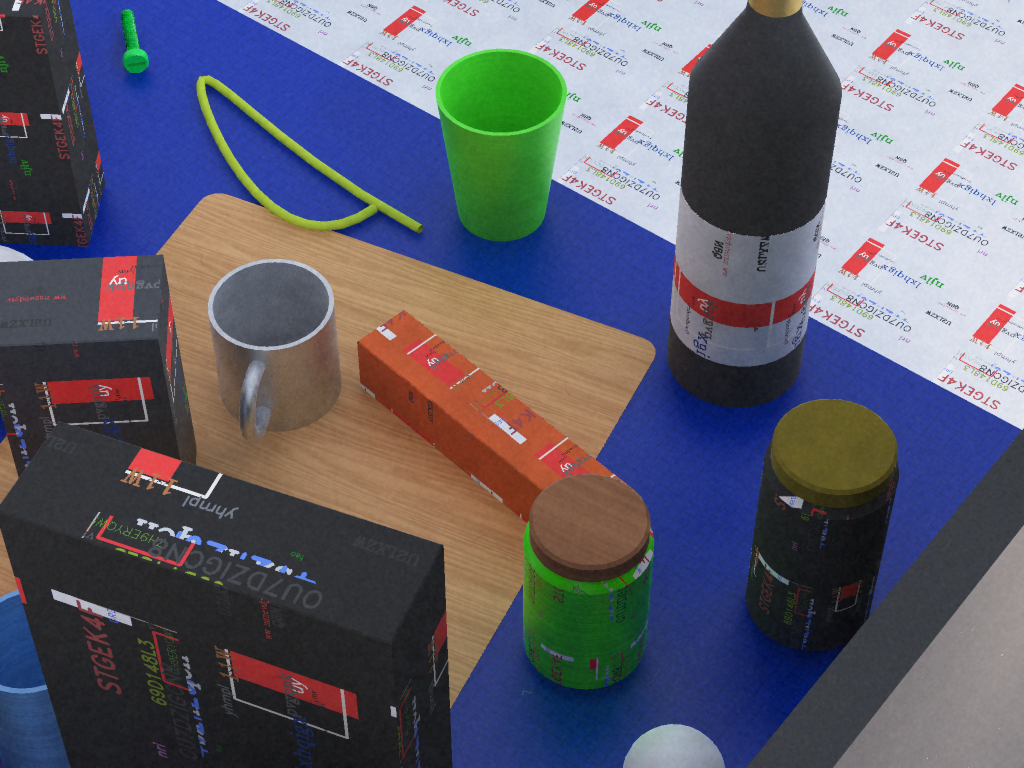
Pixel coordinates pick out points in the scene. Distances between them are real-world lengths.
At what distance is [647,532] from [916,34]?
1.928 meters

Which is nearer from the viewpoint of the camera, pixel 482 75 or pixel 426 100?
pixel 482 75

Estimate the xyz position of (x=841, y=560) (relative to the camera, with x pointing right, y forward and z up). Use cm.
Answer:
(18.2, 118.4, -9.7)

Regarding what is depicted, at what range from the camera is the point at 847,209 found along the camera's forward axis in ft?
8.920

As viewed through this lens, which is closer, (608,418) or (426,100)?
(608,418)

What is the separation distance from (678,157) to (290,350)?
153.7cm

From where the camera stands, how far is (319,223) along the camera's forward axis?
58.32 inches

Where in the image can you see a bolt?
(133,53)

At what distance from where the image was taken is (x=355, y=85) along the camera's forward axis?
1.588 m

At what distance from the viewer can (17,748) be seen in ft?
3.783

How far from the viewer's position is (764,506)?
1.190 m

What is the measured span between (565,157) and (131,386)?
1625mm

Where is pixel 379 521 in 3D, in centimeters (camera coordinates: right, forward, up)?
(-8.1, 131.8, -8.4)

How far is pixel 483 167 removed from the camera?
1.418 m

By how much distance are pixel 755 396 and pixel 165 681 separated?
1.610 ft

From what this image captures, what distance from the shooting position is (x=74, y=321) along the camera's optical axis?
1.190 m

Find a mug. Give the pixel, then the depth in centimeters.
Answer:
(270, 319), 139.6 centimeters

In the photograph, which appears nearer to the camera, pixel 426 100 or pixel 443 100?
pixel 443 100

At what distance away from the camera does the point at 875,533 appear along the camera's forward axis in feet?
3.868
